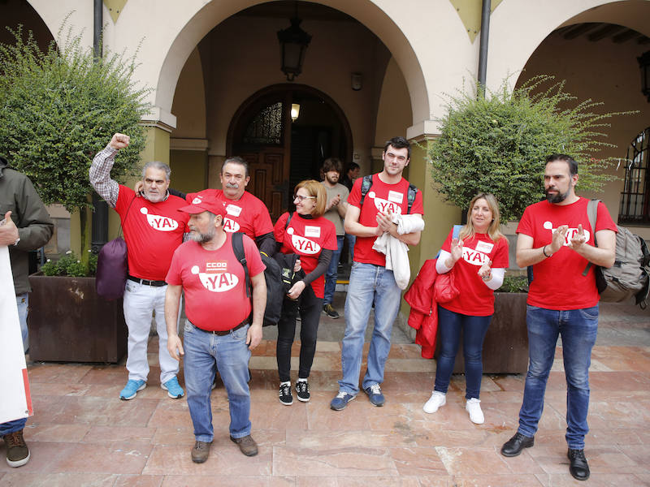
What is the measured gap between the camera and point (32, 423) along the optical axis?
318cm

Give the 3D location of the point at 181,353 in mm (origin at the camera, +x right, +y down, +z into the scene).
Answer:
(-830, 638, 2739)

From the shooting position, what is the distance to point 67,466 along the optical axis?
9.03 feet

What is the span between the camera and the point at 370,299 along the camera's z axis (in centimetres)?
368

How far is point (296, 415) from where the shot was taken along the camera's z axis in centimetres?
346

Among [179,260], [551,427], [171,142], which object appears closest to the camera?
[179,260]

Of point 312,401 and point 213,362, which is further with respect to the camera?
point 312,401

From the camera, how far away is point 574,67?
8523 millimetres

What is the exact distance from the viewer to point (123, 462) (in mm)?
2809

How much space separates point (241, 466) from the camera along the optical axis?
282 cm

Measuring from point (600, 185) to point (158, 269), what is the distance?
3.83m

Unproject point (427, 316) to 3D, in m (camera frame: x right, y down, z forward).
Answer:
(0.80, 0.57, 3.67)

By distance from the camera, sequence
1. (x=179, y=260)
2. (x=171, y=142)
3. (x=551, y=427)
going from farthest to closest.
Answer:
(x=171, y=142) → (x=551, y=427) → (x=179, y=260)

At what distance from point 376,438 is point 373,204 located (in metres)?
1.67

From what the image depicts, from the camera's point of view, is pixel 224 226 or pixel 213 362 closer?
pixel 213 362

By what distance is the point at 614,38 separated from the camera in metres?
8.33

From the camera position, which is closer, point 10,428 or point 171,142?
point 10,428

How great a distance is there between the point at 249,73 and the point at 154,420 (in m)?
6.79

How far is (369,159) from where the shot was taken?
347 inches

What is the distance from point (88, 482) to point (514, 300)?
3.48m

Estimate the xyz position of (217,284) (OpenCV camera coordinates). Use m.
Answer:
(-0.61, 0.23, 2.68)

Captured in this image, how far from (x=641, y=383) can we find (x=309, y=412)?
10.4 ft

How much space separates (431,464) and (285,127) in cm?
696
